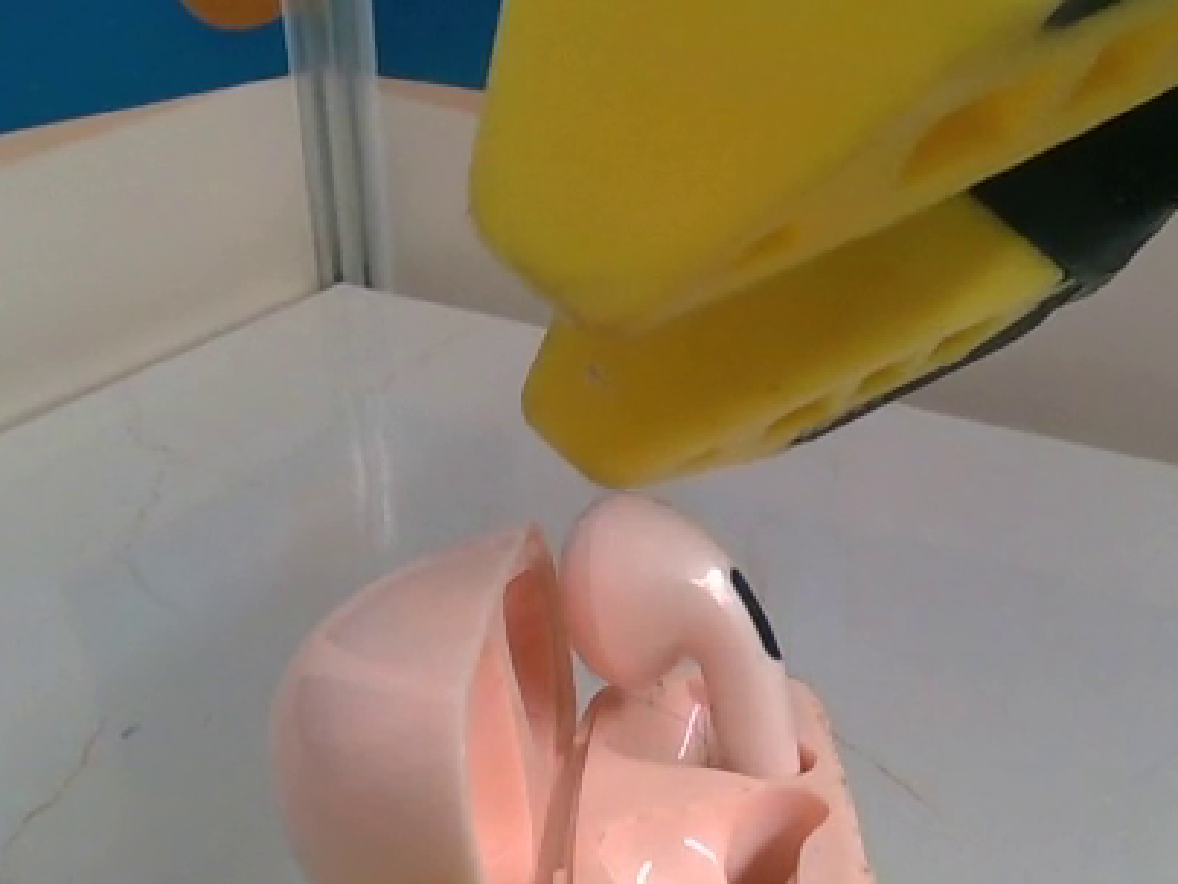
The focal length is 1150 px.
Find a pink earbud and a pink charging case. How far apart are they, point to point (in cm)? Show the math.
Pink earbud: pixel (658, 600), depth ~ 8.4 cm
Pink charging case: pixel (469, 827), depth ~ 6.4 cm
Offset in the image plane ~ 1.5 cm
Depth offset = 8.4 - 6.4 = 2.0 cm
Straight-line distance = sqrt(offset in the image plane**2 + depth offset**2) = sqrt(1.5**2 + 2.0**2) = 2.5 cm
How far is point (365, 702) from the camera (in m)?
0.067
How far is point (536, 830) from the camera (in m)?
0.077
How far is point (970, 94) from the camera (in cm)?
6.6
